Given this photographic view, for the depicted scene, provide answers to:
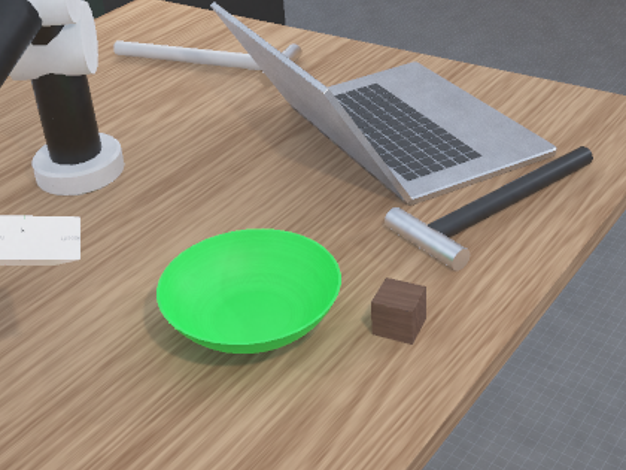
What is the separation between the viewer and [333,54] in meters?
1.50

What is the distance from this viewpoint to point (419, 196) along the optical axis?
111.2 cm

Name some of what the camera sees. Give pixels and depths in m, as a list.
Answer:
- bowl [249, 290]: 0.991 m
- hammer [200, 55]: 1.490 m

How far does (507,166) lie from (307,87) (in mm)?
289

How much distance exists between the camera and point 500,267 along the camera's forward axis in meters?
1.01

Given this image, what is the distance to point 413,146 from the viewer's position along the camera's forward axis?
47.50 inches

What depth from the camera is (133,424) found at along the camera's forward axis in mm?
844

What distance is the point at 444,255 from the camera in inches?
39.34

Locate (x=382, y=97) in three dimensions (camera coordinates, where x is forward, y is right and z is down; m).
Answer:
(1.333, 0.102, -0.202)

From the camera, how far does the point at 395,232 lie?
3.475 feet

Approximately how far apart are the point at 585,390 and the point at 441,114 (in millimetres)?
993

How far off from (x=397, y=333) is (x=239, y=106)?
57.6 centimetres

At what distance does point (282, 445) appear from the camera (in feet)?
2.68

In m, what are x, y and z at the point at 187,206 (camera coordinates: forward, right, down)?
(1.146, -0.161, -0.036)

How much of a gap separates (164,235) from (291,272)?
193mm
